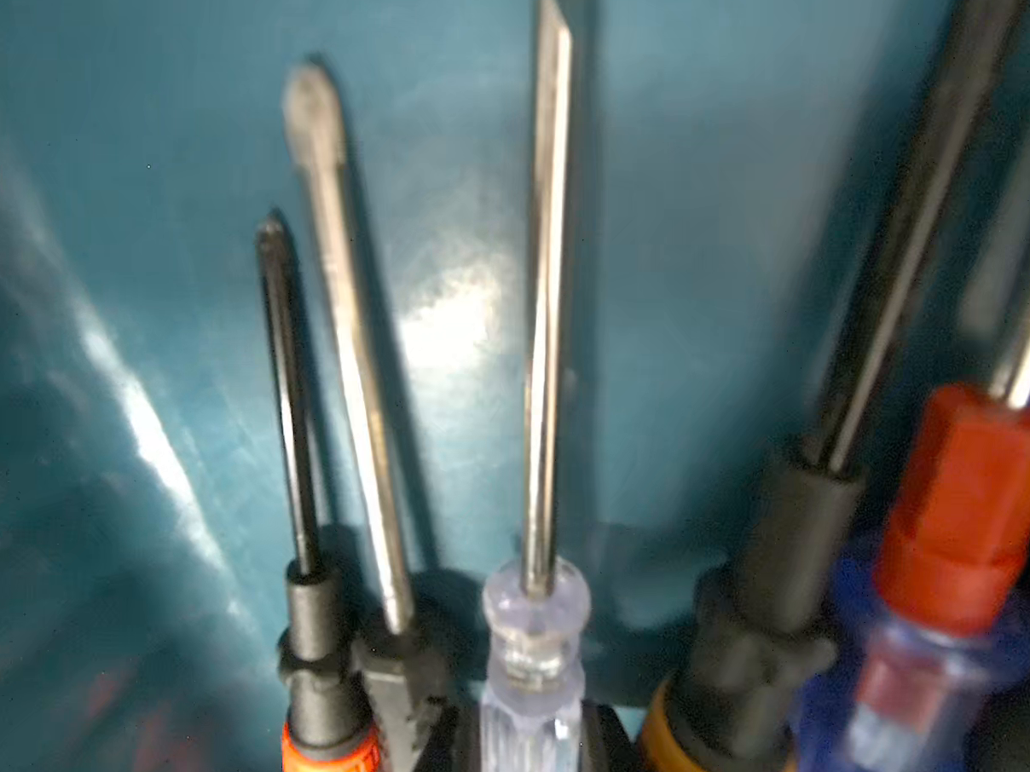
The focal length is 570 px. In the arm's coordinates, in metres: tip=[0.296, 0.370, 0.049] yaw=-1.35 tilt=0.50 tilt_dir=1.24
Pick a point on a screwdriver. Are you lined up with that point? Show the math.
Screwdriver: pixel (529, 757)
Where the gripper would land: (537, 735)
Gap right in the picture ≈ 0.001 m
Gap up in the picture ≈ -0.001 m
Picture right, in the arm's axes = (cos(yaw), sin(yaw)) = (cos(-1.35), sin(-1.35)) = (0.219, -0.976)
Picture up, in the arm's axes = (-sin(yaw), cos(yaw)) = (0.976, 0.219)
Move = gap right × picture right + gap up × picture up = 0.001 × (0.219, -0.976) + (-0.001) × (0.976, 0.219) = (-0.001, -0.001) m
New position = tip + move = (0.296, 0.370) + (-0.001, -0.001) = (0.295, 0.369) m
Length of the move = √((-0.001)² + (-0.001)²) = 0.001 m
Lined up (within 0.02 m)? 0.001 < 0.02, so yes
